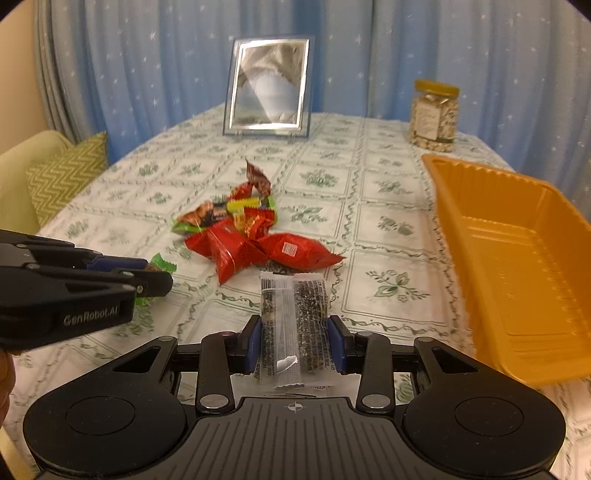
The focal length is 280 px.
A ruler laid along the red candy packet at 298,252 would read about 2.6 in.
The width across the red candy packet at 298,252 works out to 1.0 in.
In the real scene, the red candy packet at 298,252 and the orange tray at 520,242 are separated by 10.7 in, point to point.
Ranking the red candy packet at 298,252 and the orange tray at 520,242 by depth, the farther comes out as the orange tray.
